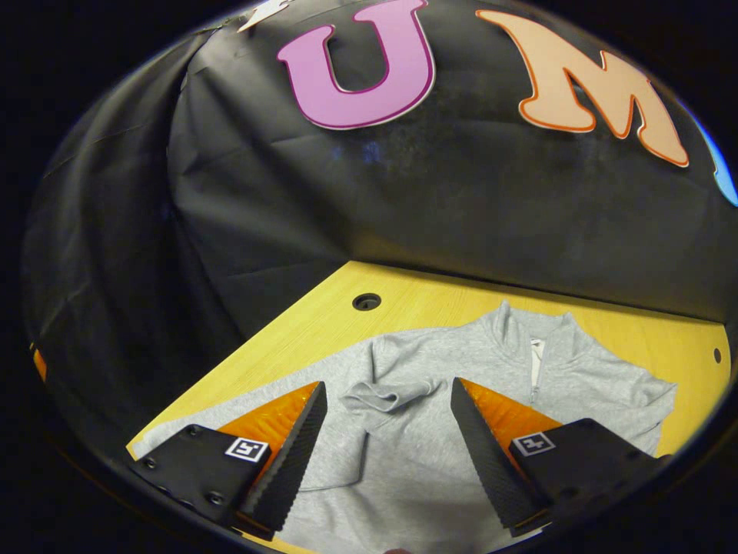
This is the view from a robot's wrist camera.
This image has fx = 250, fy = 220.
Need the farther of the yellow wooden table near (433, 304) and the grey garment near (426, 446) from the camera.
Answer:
the yellow wooden table
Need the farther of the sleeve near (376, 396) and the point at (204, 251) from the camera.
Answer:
the point at (204, 251)
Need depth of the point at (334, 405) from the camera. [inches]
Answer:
10.4 in
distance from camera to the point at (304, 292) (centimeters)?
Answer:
67.5 cm
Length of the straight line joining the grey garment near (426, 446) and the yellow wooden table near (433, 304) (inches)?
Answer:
11.5 in
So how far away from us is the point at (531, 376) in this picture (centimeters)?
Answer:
25.5 cm
